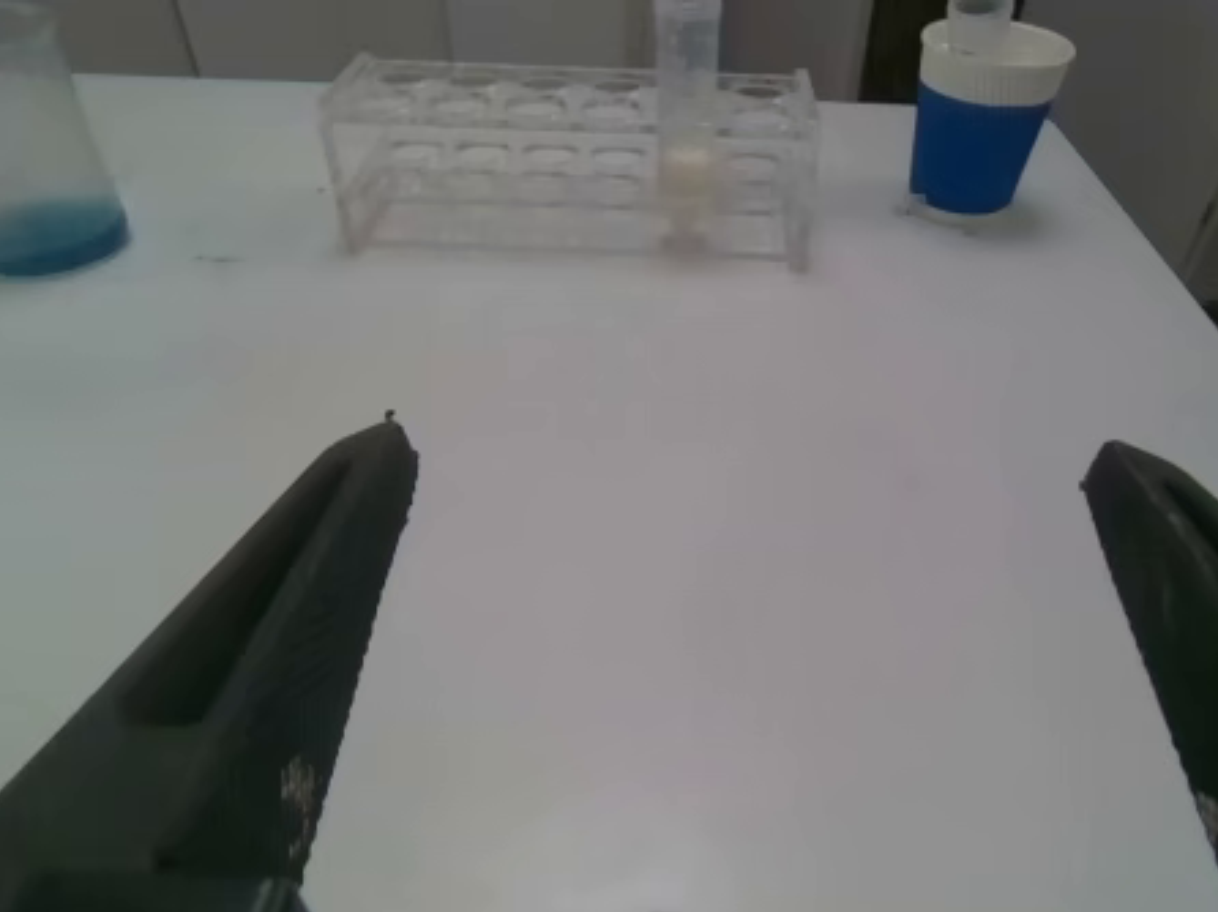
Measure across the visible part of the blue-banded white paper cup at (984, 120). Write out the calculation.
Physical size ~ 6.3 cm
Endpoints: (919, 115), (1041, 126)
Size in pixels = sqrt((1041 - 919)**2 + (126 - 115)**2) = 122 px
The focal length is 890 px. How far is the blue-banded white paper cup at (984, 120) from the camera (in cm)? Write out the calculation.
Depth = focal length * physical size / size in pixels = 890 * 6.3 / 122 = 46.0 cm
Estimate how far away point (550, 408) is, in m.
0.366
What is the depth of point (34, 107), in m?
0.391
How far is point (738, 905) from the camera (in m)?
0.219
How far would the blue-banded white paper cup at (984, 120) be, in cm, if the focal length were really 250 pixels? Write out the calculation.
Depth = focal length * physical size / size in pixels = 250 * 6.3 / 122 = 12.9 cm
